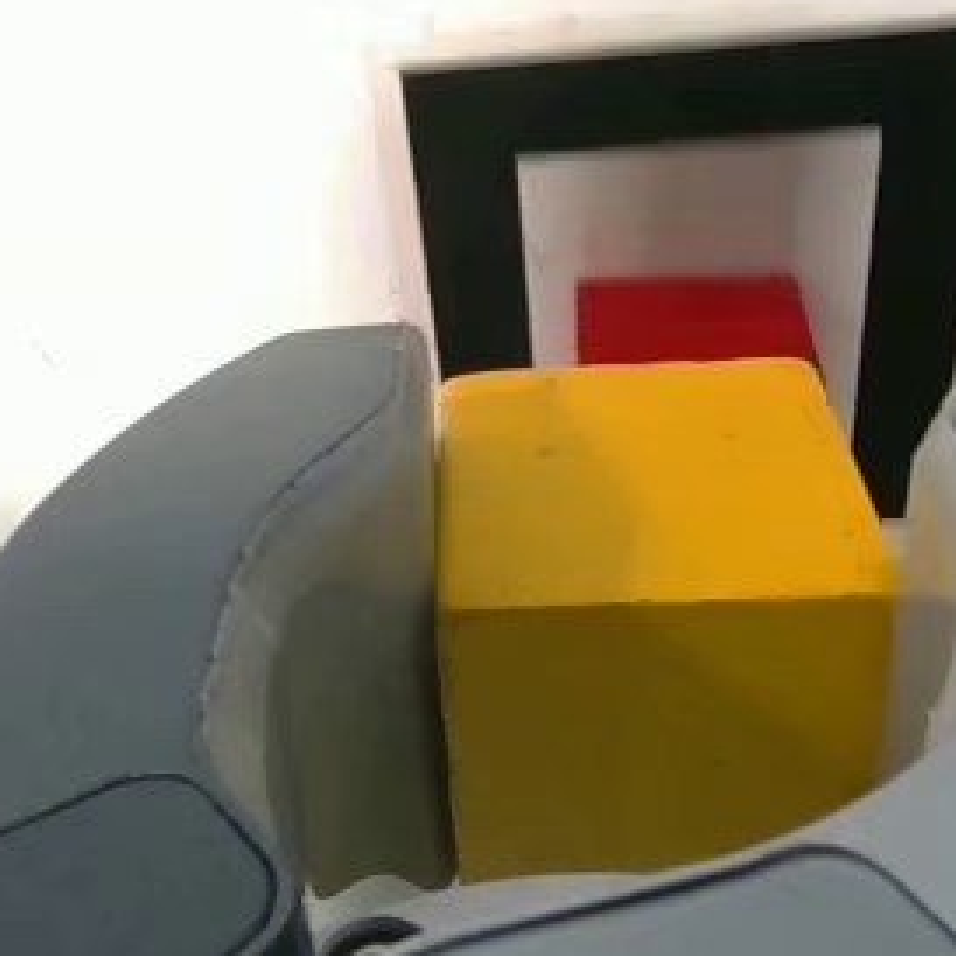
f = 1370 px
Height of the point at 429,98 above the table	0 centimeters
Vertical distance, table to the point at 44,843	17 centimeters
